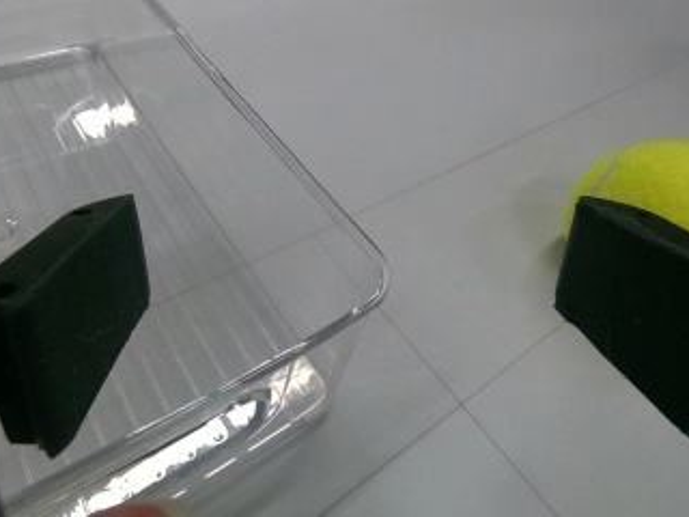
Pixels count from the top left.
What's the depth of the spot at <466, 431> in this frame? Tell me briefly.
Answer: 16.4cm or so.
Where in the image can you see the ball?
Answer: <672, 194>
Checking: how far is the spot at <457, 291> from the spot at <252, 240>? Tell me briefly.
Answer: Somewhere around 8.9cm.
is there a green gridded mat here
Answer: No.
